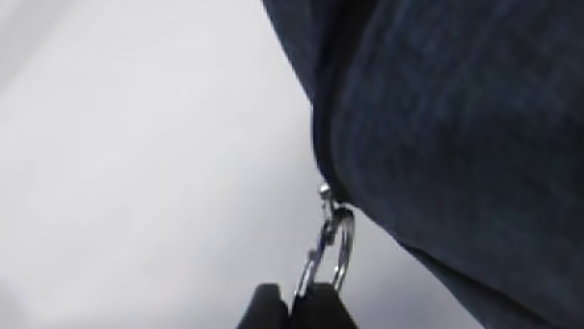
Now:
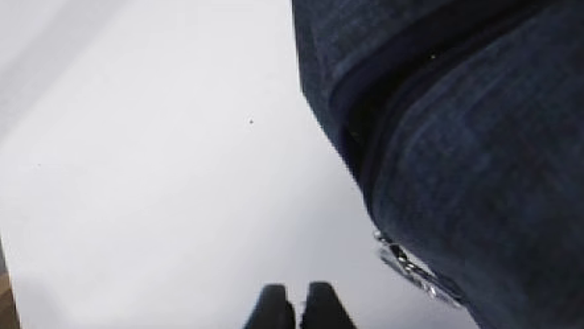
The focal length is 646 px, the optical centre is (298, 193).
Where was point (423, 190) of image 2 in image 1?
moved
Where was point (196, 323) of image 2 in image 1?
[160, 318]
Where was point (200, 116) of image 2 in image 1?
[161, 99]
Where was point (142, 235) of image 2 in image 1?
[103, 228]
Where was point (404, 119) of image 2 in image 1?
moved
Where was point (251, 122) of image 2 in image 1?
[214, 101]
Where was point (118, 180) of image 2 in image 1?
[78, 171]
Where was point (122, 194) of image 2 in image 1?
[82, 186]
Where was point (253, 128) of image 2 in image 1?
[215, 108]
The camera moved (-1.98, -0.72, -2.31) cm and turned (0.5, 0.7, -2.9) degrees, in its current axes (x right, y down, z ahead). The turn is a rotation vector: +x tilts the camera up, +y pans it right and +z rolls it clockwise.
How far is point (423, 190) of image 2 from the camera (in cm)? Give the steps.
Match in image 1: it moved, so can't triangulate
Depth by eye ≈ 11.5 cm
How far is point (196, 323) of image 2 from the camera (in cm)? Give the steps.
Match in image 1: (160, 318)
Lens distortion: small
With the camera's turn undone = (160, 318) rotated by (-0.5, -0.7, 2.9) degrees = (145, 317)
Disparity in x = 145 − 196 = -51 px
Pixels from centre = 145 − 298 = -153 px
Depth = (focal length × move right − pixels from centre × move ahead) / disparity = (646 × (-1.98) − (-153) × (-2.31)) / (-51) = (-1279.08 − 353.43) / (-51) = -1632.51 / (-51) = 32.0 cm
